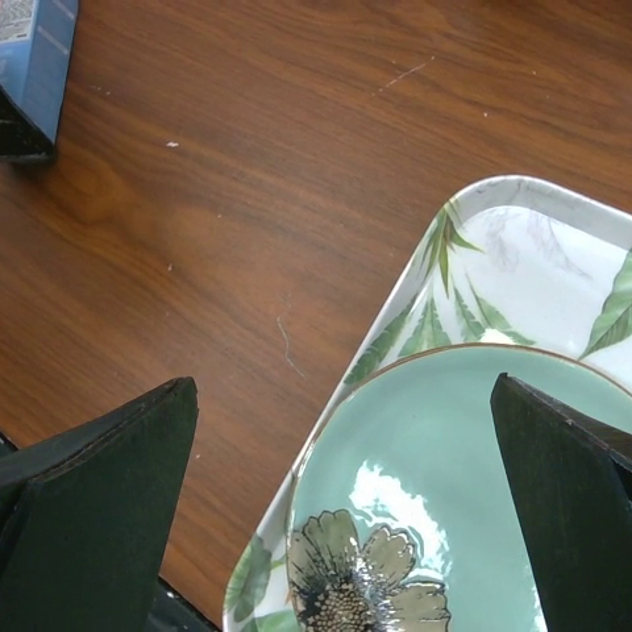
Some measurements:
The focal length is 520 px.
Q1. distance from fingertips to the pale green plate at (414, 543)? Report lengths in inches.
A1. About 6 inches.

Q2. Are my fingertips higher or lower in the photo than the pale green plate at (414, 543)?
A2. Higher.

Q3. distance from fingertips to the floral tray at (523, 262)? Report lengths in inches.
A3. About 7 inches.

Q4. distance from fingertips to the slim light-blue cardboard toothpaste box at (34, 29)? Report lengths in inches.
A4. About 15 inches.

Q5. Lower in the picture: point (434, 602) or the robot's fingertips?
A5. Point (434, 602).

